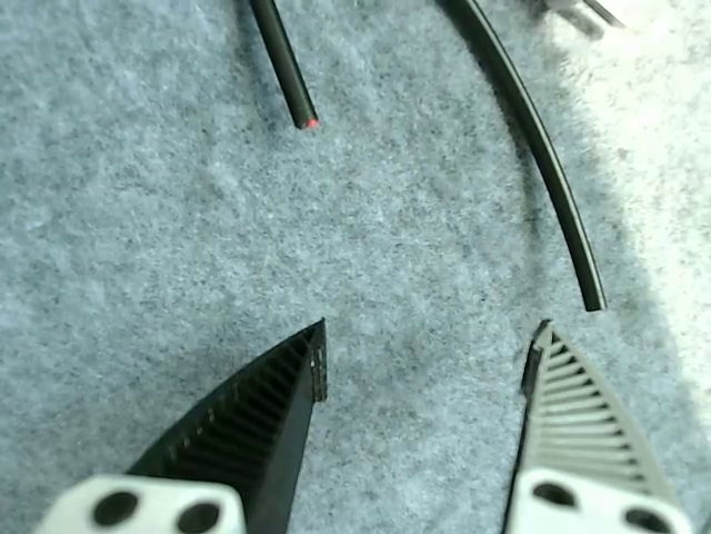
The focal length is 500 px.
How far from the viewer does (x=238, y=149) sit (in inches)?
4.98

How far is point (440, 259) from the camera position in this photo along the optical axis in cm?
14.2

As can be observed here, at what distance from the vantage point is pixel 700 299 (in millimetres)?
156

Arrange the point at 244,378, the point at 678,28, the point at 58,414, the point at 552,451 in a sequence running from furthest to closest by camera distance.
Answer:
the point at 58,414 > the point at 678,28 > the point at 244,378 > the point at 552,451

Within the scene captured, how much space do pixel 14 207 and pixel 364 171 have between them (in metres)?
0.089

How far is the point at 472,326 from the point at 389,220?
0.139 feet

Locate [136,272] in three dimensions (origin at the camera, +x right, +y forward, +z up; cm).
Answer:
(-5.9, 13.5, -0.2)

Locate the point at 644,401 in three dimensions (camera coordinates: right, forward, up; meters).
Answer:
(0.096, 0.167, -0.045)

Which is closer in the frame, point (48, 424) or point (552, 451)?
point (552, 451)

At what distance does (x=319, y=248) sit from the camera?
0.138m

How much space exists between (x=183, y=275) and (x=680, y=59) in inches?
5.62

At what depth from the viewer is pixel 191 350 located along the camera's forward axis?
0.145 metres

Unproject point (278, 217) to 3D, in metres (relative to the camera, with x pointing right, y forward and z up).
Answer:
(-0.021, 0.133, 0.013)

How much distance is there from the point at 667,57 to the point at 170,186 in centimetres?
13.2

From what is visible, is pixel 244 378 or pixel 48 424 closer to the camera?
pixel 244 378

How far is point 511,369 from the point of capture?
0.517 feet

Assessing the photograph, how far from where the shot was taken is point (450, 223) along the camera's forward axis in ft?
0.456

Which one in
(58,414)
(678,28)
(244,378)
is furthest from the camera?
(58,414)

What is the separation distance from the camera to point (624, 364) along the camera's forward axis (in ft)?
0.529

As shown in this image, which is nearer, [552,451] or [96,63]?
[552,451]

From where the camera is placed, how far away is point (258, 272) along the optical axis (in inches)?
5.44

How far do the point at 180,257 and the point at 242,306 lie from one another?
2.1 cm

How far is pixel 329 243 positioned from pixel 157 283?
4.8 cm
